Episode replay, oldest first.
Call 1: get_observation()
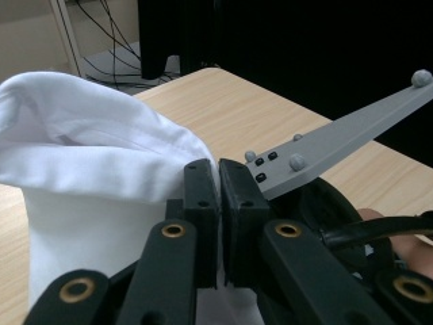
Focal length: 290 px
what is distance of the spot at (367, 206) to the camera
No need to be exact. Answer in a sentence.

It's 29 centimeters away.

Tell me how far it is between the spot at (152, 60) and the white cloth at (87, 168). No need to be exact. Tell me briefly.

Best guess: 146 centimeters.

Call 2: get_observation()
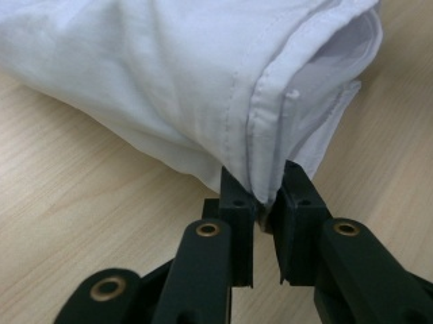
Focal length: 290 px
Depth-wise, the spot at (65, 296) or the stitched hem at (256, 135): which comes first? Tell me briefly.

The stitched hem at (256, 135), it seems.

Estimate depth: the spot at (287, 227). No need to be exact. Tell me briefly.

Estimated at 8 centimeters.

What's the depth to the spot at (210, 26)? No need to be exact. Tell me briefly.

Looks like 9 centimeters.

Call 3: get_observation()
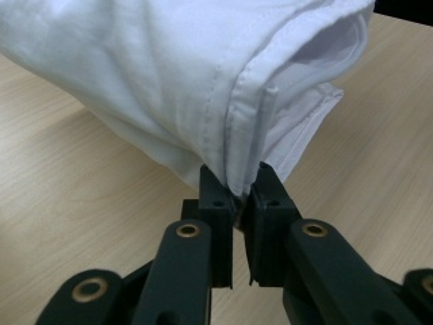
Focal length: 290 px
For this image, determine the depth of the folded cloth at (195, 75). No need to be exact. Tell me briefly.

Estimated at 8 centimeters.

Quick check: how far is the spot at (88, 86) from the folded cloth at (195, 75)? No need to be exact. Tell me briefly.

roughly 7 centimeters

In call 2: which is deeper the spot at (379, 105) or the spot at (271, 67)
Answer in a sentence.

That's the spot at (379, 105).

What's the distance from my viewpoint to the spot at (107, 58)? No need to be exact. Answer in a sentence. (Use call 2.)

The camera is 12 centimeters from the spot at (107, 58).

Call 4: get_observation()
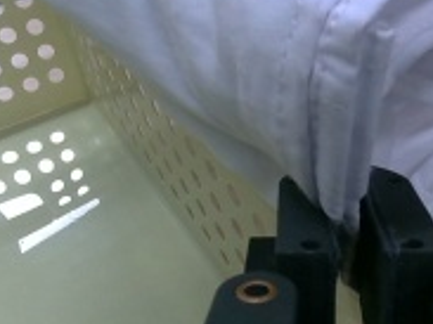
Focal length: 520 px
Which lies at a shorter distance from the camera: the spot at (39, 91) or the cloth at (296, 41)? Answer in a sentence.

That's the cloth at (296, 41).

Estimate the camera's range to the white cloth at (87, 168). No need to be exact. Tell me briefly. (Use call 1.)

About 11 centimeters from the camera.

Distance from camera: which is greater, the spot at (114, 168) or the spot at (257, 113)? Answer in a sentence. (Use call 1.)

It would be the spot at (257, 113).

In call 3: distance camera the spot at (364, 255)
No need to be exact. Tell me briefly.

About 17 centimeters.

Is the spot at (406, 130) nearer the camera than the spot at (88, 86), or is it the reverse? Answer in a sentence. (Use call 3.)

The spot at (88, 86) is the nearer one.

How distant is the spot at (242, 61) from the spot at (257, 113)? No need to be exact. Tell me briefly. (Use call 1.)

Roughly 82 centimeters in a straight line.

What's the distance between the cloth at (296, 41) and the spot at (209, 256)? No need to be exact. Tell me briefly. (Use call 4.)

Straight line: 16 centimeters.

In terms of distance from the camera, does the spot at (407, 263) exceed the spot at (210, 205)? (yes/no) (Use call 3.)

yes

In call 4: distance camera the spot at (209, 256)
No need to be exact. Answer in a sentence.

The depth is 23 centimeters.

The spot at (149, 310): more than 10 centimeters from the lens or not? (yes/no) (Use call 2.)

no

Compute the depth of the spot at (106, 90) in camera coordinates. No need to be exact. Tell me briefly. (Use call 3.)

Maybe 13 centimeters.

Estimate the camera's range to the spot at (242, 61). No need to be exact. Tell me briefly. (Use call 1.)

Roughly 116 centimeters from the viewpoint.

